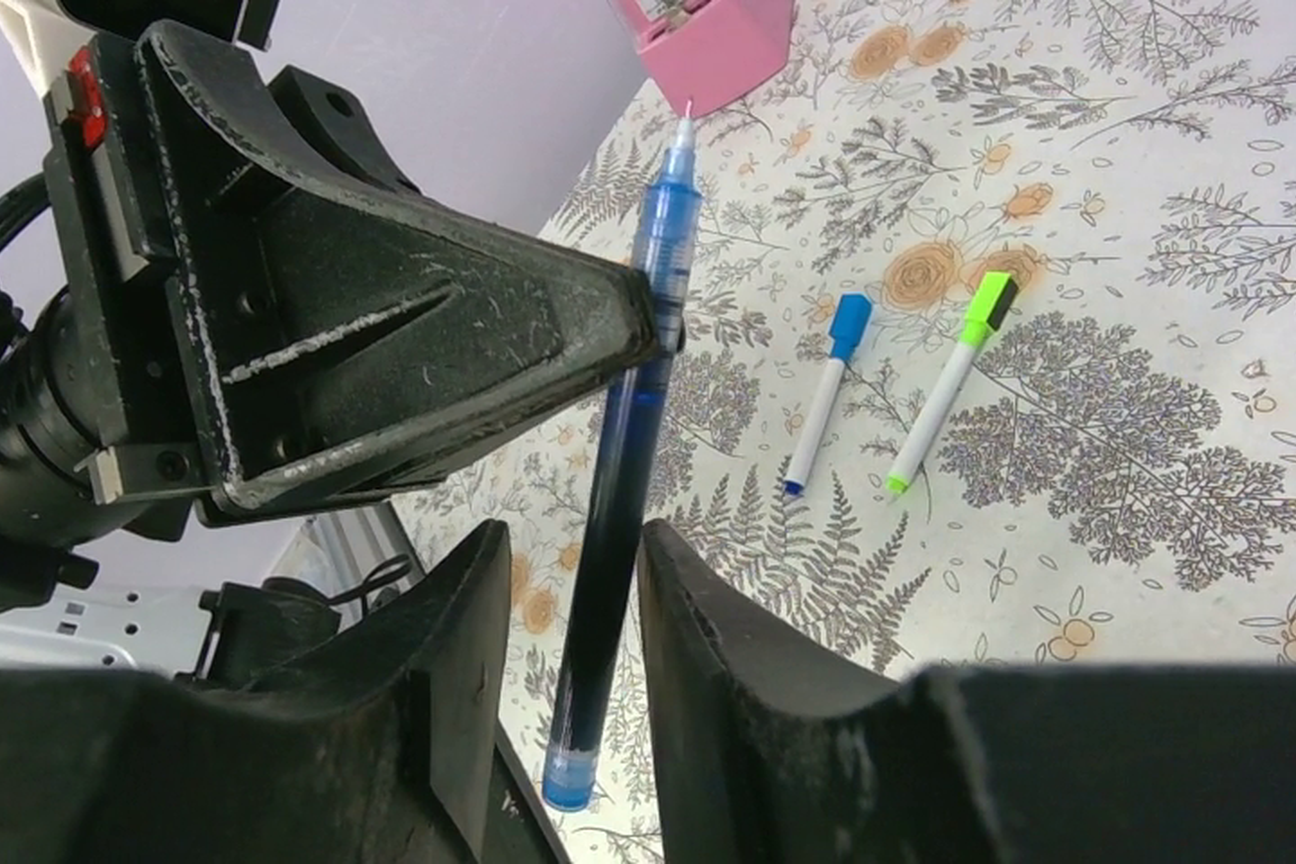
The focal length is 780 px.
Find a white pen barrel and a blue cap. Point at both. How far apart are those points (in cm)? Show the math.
White pen barrel: at (814, 423), depth ≈ 38.4 cm
Blue cap: at (852, 314), depth ≈ 38.8 cm
Gap in the image plane ≈ 5.9 cm
Depth gap = 38.8 - 38.4 = 0.4 cm
Total distance = √(gap in the image plane² + depth gap²) = √(5.9² + 0.4²) = 5.9 cm
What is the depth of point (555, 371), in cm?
12.5
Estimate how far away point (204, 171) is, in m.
0.154
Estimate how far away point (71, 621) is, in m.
0.405
